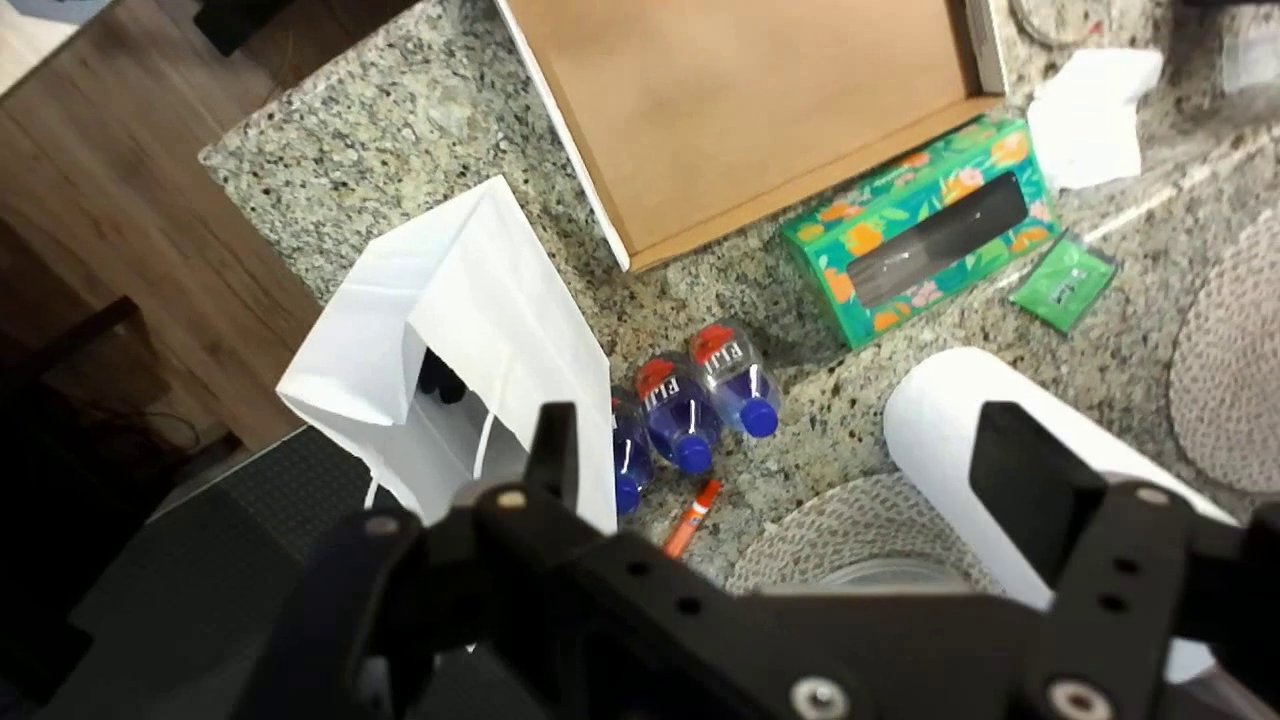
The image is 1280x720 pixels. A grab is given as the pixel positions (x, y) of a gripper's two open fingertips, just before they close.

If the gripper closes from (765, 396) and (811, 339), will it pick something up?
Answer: No

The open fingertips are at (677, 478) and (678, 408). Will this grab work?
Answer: Yes

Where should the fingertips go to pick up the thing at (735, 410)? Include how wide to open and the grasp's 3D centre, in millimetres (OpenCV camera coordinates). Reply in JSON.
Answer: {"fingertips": [[734, 442], [782, 390]], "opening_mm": 67, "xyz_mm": [104, 51, 675]}

